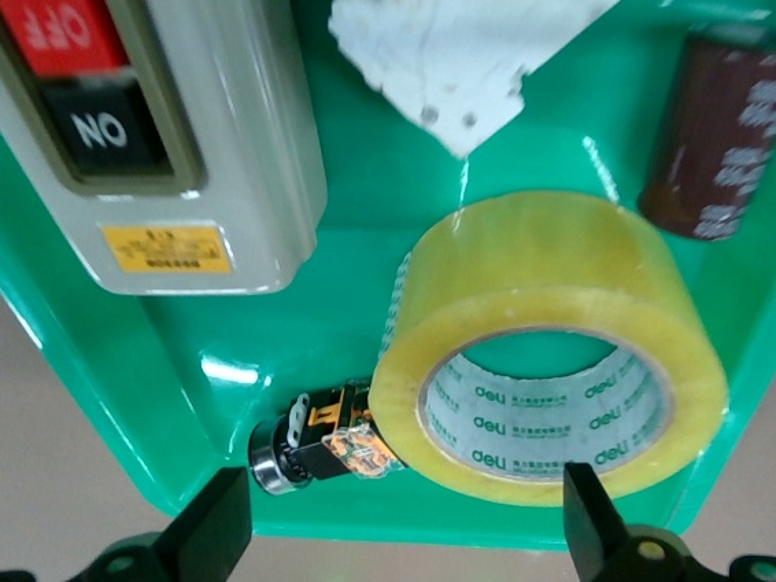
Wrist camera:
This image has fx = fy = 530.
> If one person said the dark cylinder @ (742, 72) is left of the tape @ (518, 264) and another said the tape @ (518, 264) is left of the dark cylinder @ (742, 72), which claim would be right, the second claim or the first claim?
The second claim.
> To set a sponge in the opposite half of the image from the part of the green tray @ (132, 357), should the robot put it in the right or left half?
Right.
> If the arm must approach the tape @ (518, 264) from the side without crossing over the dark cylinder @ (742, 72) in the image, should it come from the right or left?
Left.
